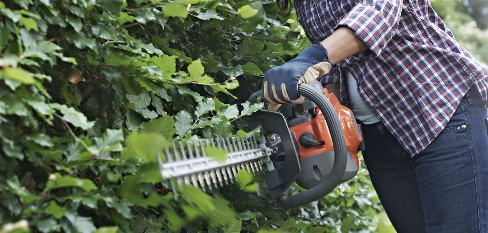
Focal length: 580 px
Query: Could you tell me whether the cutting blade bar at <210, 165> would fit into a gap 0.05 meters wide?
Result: no
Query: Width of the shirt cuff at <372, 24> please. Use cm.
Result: 15.6 centimeters
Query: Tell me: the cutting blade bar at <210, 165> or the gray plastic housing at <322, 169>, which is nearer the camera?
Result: the cutting blade bar
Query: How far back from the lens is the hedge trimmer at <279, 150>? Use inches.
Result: 61.1 inches
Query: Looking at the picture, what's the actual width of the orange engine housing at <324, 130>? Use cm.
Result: 17.7 centimeters
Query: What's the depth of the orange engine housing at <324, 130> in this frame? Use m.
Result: 1.580 meters
